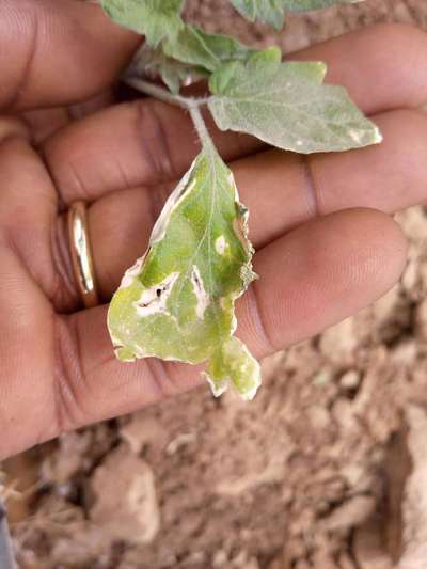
Operator: How long is the gold ring at column 82, row 254 in reality? I need it in m.
Robot: 0.020 m
Operator: At what distance from the camera does the damaged leaf at column 191, row 281 appear? I need it in m.
Robot: 0.225 m
Operator: Looking at the picture, what's the actual width of the damaged leaf at column 191, row 281? I need it in m.
Robot: 0.021 m
